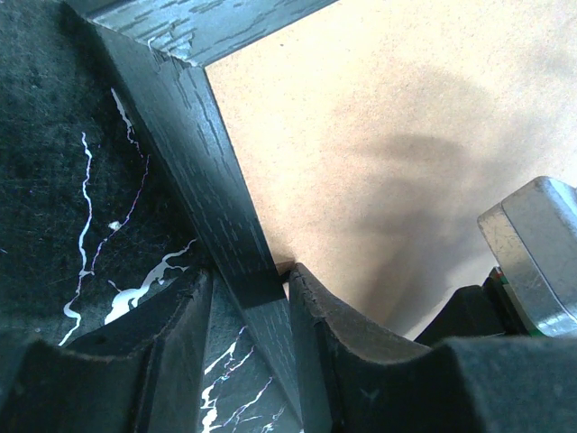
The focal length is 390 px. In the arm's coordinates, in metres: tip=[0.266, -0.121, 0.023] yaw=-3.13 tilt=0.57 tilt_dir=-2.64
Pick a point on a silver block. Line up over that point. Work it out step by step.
Silver block: at (556, 253)
Where the gripper would land: (249, 266)
Error right in the image ~ 0.057 m
Error up in the image ~ 0.033 m
Image right, in the arm's axes = (cos(yaw), sin(yaw)) = (cos(-3.13), sin(-3.13)) = (-1.000, -0.012)
Image up, in the arm's axes = (-sin(yaw), cos(yaw)) = (0.012, -1.000)
Move = error right * image right + error up * image up = 0.057 * (-1.000, -0.012) + 0.033 * (0.012, -1.000) = (-0.057, -0.034) m
New position = tip + move = (0.266, -0.121) + (-0.057, -0.034) = (0.209, -0.155) m
Distance to move = sqrt((-0.057)**2 + (-0.034)**2) = 0.066 m
Already lined up (within 0.02 m)? 0.066 >= 0.02, so no
